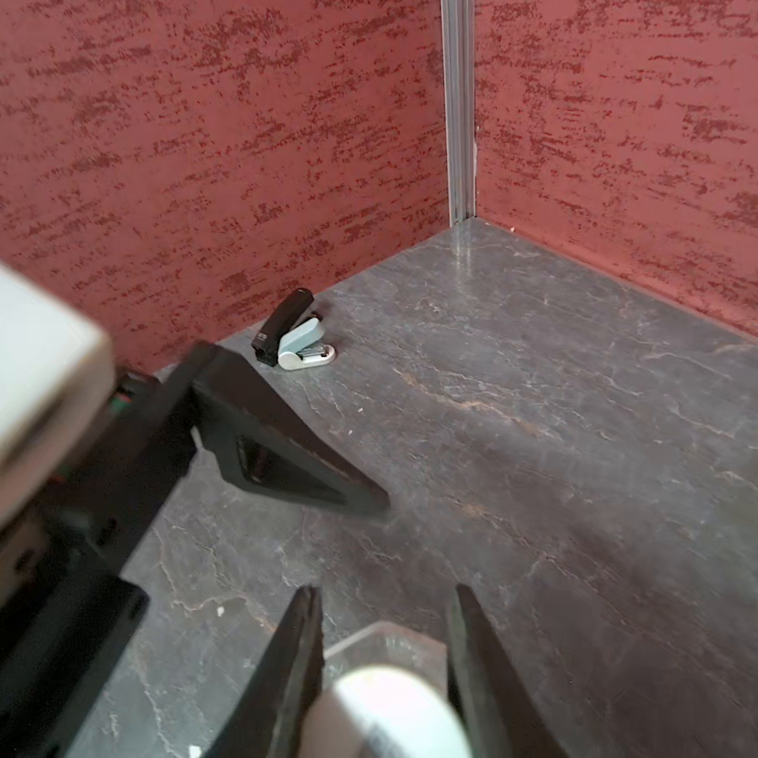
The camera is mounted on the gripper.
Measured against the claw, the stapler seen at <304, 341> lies left.
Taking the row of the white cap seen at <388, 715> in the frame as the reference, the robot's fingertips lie above it.
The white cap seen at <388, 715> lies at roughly 3 in from the camera.
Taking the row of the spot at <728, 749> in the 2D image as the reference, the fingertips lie above it.
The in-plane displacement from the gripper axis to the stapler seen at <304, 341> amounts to 4 in to the left and 4 in down.
